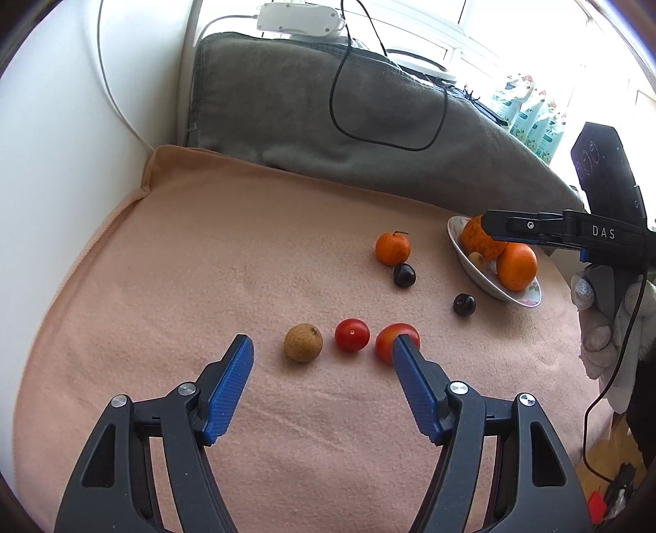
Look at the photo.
- Name the side of the dark fruit seen at (404, 272) where the small brown fruit seen at (304, 341) isn't, right or left.
- right
- Of the dark fruit seen at (404, 272) or the small brown fruit seen at (304, 341), which one would someone be wrong to call the one on the right in this photo?
- the small brown fruit
